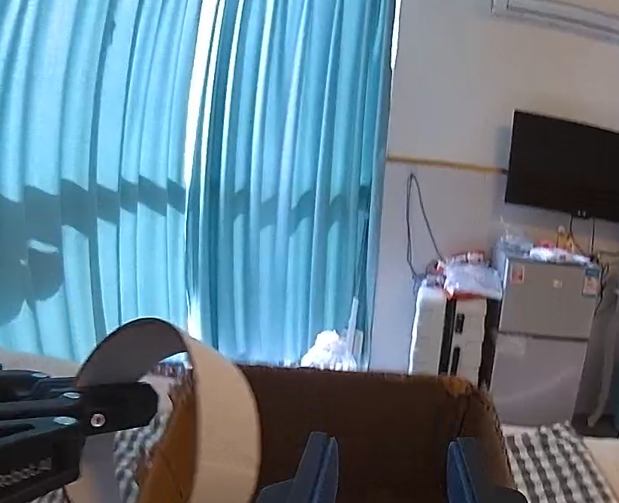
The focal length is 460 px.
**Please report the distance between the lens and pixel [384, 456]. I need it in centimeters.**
36.5 centimeters

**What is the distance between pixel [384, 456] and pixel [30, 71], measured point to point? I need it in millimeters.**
1401 millimeters

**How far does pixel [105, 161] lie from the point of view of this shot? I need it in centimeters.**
158.6 centimeters

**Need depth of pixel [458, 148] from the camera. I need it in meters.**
2.007 meters

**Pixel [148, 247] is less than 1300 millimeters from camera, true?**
No

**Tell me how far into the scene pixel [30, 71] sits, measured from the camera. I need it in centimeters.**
113.5 centimeters

